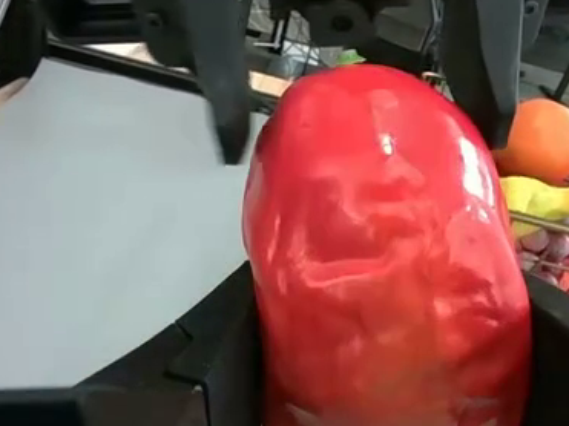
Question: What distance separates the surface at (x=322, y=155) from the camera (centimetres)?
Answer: roughly 7.9 centimetres

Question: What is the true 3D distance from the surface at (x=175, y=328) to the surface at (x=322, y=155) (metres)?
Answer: roughly 0.034 metres

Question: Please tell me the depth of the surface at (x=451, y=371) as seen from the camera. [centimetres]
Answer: roughly 7.4 centimetres

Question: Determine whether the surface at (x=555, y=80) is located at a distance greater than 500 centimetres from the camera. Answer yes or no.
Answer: no

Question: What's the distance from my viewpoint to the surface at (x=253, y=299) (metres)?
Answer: roughly 0.086 metres

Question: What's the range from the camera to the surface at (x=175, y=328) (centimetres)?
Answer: roughly 7.6 centimetres

